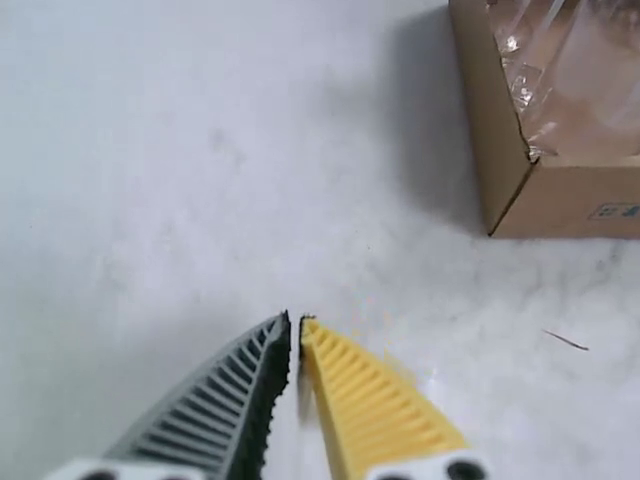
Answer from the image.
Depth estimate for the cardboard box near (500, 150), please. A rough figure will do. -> about 7 in
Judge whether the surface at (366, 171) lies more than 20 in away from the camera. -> no
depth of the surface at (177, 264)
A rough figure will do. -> about 7 in
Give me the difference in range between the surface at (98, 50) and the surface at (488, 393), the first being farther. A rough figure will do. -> about 4 in
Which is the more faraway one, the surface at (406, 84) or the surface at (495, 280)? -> the surface at (406, 84)
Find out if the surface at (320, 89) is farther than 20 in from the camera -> no
